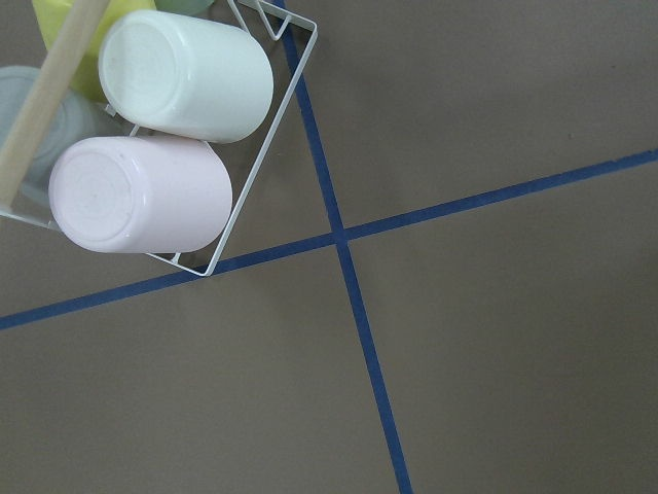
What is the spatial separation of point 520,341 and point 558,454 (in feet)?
0.30

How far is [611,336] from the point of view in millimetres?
383

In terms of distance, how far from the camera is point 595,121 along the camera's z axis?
0.40 metres

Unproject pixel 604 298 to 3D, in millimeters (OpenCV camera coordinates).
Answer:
(221, 40, 385)

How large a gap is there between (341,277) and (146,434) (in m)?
0.20

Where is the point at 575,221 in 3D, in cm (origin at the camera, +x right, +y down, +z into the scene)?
(20.1, -2.3, 39.0)

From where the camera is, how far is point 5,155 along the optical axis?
0.731ft

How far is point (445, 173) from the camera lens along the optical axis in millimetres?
395

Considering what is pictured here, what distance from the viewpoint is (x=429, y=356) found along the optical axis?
1.261 feet

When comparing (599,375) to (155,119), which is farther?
(599,375)

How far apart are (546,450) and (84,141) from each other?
387 mm

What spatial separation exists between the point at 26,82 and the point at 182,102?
0.08 m

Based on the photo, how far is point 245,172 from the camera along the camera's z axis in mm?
398

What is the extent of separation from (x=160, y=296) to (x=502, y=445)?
0.979 feet

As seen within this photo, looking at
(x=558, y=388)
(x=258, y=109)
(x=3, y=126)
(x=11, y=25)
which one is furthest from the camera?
(x=11, y=25)

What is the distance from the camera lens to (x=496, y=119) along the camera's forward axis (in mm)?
398

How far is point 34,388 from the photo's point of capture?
1.272 ft

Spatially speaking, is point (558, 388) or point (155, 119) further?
point (558, 388)

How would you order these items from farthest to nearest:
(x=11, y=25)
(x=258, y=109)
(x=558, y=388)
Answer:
(x=11, y=25) → (x=558, y=388) → (x=258, y=109)

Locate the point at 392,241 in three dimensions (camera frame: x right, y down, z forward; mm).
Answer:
(51, -7, 392)

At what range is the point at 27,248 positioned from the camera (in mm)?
397

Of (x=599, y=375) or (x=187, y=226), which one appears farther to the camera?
(x=599, y=375)

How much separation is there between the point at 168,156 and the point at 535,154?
0.29 meters
